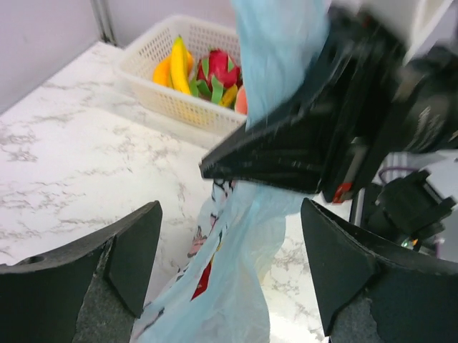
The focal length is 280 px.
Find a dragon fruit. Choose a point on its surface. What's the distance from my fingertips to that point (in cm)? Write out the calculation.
Where the fingertips would meet: at (230, 207), depth ≈ 14.9 cm
Dragon fruit: at (218, 73), depth ≈ 56.3 cm
Forward = object depth - fingertip depth = 56.3 - 14.9 = 41.4 cm
Right of the fingertips ≈ -2.8 cm
Down from the fingertips ≈ -21.9 cm
Straight-line distance = √(forward² + right² + down²) = √(41.4² + (-2.8)² + (-21.9)²) = 46.9 cm
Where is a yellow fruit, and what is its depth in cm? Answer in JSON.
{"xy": [179, 58], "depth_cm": 54.4}
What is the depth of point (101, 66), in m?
0.67
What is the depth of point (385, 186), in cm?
41.0
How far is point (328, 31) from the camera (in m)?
0.13
